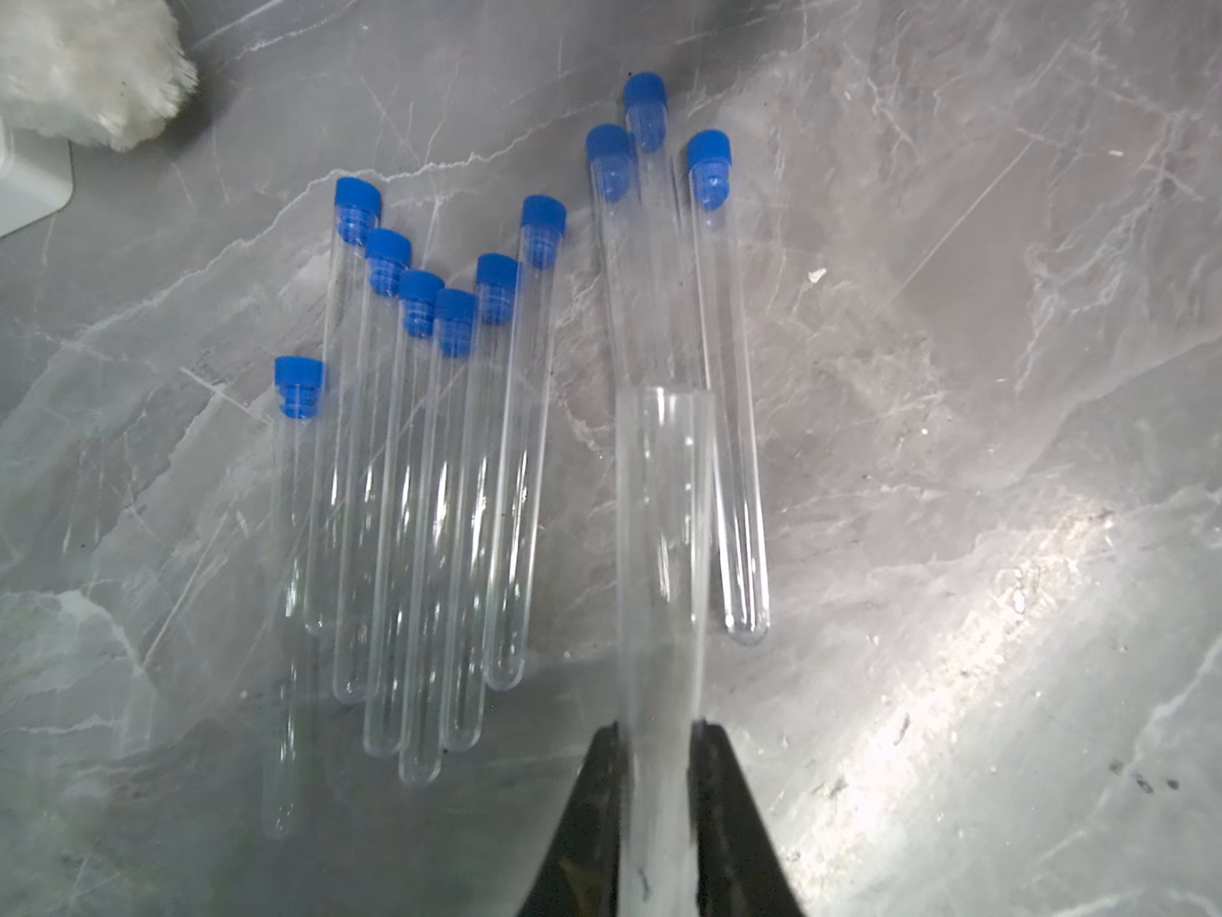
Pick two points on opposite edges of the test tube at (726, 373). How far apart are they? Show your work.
True size ~ 16.5 cm
Edges: (706, 131), (750, 644)
Apparent size = sqrt((750 - 706)**2 + (644 - 131)**2) = 515 px
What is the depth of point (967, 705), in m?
0.154
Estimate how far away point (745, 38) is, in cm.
19.0
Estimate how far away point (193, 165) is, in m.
0.223
